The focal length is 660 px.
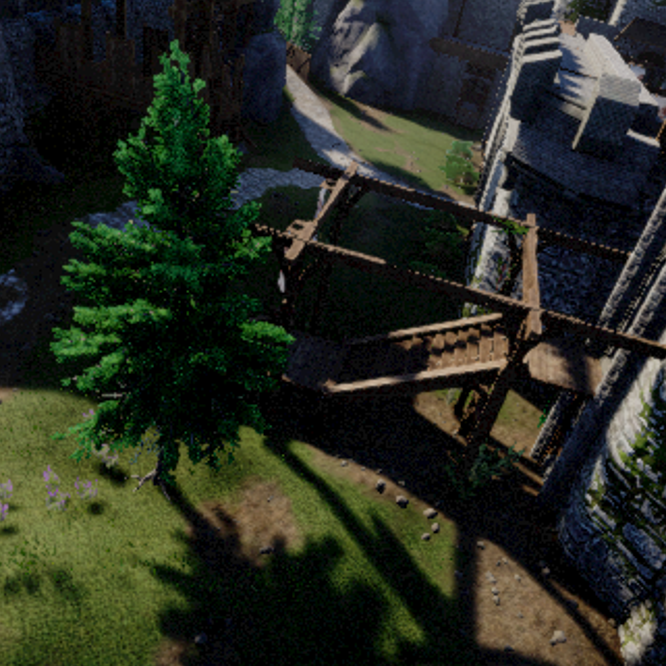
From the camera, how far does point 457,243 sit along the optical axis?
3943cm

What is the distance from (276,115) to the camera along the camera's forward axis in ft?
171

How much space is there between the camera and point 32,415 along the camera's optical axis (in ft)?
63.9

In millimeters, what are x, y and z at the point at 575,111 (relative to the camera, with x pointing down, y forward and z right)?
(-7281, 23052, 8199)

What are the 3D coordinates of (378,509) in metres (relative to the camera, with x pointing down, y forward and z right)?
(5.16, 18.63, 1.34)

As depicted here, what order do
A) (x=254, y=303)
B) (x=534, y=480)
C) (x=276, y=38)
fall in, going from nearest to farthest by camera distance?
(x=254, y=303), (x=534, y=480), (x=276, y=38)

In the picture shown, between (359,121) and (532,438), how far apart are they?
38878mm

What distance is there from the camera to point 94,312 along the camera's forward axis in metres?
16.3

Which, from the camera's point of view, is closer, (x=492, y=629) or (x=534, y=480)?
(x=492, y=629)

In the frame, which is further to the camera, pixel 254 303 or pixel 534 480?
pixel 534 480

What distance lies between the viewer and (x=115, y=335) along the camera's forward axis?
49.3 feet

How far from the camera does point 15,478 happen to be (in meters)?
18.1

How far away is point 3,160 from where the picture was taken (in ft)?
88.9

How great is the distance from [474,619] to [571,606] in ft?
9.96

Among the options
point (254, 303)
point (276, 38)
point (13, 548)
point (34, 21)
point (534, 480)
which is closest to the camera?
point (254, 303)

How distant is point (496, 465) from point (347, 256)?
298 inches

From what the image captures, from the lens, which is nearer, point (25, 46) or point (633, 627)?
point (633, 627)

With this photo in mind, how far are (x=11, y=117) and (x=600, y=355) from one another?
936 inches

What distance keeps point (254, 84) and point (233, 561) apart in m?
38.7

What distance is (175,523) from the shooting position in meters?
17.6

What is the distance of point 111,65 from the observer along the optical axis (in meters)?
28.5

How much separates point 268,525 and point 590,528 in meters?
9.15

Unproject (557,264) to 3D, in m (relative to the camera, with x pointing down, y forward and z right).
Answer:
(-2.46, 25.48, 8.58)
